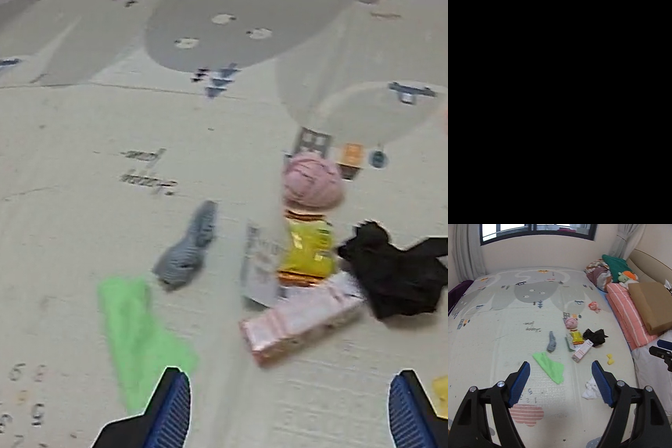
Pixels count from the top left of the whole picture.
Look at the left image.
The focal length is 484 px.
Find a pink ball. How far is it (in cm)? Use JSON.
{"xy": [311, 182], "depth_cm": 56.2}
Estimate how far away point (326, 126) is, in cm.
66.0
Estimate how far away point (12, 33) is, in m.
0.915
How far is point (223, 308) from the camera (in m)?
0.532
